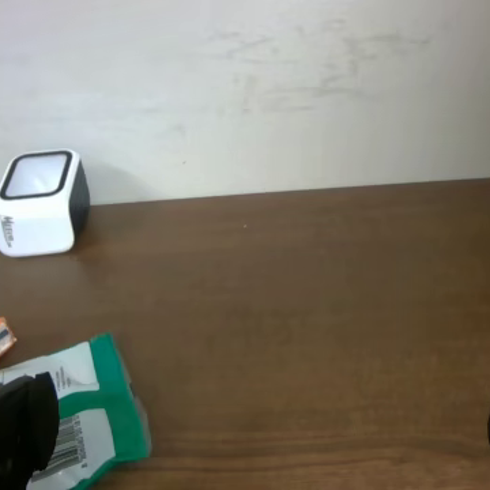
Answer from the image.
To line the hand up with the green package, how far left or right, and how far up or down? In m, please. Roughly is fine.
=> left 0.10 metres, down 0.15 metres
